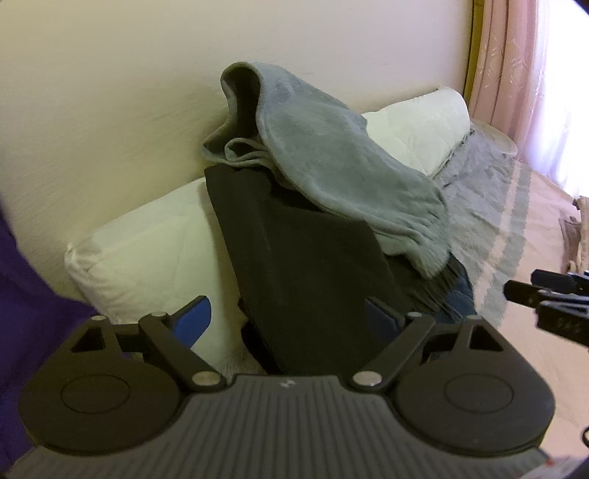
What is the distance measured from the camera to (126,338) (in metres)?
0.08

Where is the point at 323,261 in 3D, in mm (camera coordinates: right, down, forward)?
(34, 25, 292)

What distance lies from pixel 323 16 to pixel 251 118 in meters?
0.35

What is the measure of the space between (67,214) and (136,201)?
0.408 ft

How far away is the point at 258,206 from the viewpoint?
0.33 m

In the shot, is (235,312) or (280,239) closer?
(280,239)

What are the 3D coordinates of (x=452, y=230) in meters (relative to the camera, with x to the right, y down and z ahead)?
(0.421, -0.019, 0.633)

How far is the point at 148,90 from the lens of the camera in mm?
328

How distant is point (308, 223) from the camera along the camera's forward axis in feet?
1.01

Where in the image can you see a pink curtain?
(515, 74)

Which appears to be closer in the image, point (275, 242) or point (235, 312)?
point (275, 242)

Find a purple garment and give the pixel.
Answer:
[22,313]

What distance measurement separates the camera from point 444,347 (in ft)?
0.27

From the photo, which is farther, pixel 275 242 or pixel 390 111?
pixel 390 111

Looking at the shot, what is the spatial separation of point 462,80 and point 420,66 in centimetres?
79.0

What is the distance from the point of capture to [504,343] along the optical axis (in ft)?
0.21

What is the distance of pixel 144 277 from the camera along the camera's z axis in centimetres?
31.9

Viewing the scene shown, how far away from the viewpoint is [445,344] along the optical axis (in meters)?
0.08

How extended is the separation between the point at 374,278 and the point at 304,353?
0.365ft
